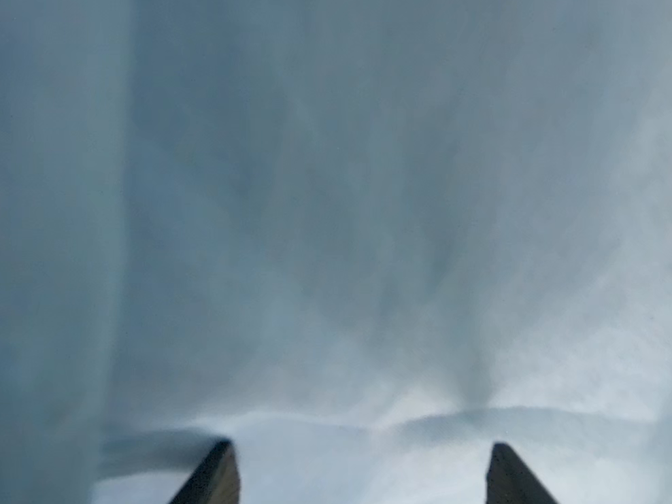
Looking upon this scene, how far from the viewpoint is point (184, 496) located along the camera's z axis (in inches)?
3.20

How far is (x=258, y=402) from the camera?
0.351 ft

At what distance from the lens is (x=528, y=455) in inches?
5.70

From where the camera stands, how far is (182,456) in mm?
110

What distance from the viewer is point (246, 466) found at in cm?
11.7
